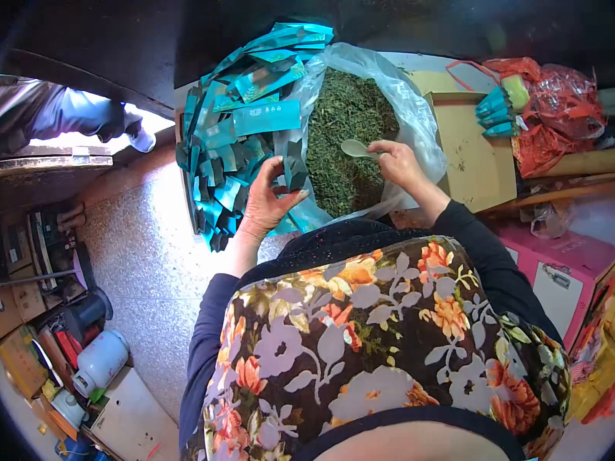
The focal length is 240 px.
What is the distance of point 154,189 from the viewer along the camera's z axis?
44.72 inches

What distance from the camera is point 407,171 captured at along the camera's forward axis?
13.88 inches

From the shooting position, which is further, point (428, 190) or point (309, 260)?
point (428, 190)

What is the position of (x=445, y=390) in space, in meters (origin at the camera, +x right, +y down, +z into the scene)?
(0.086, 0.103, 0.104)

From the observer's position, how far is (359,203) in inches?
21.23

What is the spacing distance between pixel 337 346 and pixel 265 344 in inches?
2.18

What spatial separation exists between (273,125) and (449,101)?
0.48 meters

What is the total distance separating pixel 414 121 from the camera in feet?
1.21

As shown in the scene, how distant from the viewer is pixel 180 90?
20.22 inches

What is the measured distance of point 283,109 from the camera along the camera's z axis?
15.31 inches

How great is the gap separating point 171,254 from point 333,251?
129.3 cm

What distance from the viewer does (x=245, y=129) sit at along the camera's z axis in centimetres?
41.8

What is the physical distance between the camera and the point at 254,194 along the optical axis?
35.3 centimetres

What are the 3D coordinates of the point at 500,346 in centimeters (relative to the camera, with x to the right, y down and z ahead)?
(13.4, 8.3, 10.9)

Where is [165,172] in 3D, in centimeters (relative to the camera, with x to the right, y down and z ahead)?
(-79.3, -32.0, 111.5)

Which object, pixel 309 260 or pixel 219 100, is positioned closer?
pixel 309 260

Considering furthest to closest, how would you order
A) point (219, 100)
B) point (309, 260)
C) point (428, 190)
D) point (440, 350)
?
point (219, 100), point (428, 190), point (309, 260), point (440, 350)

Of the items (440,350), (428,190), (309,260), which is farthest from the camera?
(428,190)

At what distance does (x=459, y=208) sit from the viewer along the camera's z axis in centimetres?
31.4

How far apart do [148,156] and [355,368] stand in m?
1.42

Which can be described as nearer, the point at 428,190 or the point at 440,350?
the point at 440,350

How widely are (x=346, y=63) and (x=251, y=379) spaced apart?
0.52m

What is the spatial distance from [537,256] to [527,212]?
0.26 m
